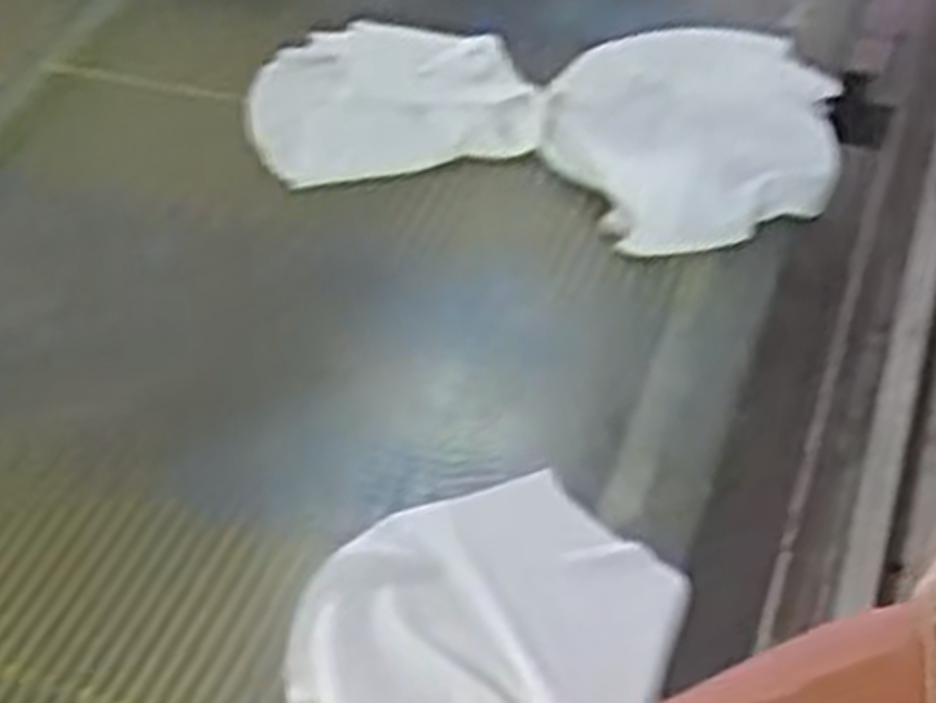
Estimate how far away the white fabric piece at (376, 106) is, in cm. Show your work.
Edge pixels: (247, 135), (540, 91)
Real size ≈ 20.0 cm
Size in pixels = √((540 - 247)² + (135 - 91)²) = 296 px
Focal length ≈ 1490 px
Depth = focal length × real size / size in pixels = 1490 × 20.0 / 296 = 100.7 cm
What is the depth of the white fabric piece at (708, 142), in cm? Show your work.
Edge pixels: (537, 148), (840, 148)
Real size ≈ 20.0 cm
Size in pixels = 840 - 537 = 303 px
Depth = focal length × real size / size in pixels = 1490 × 20.0 / 303 = 98.3 cm
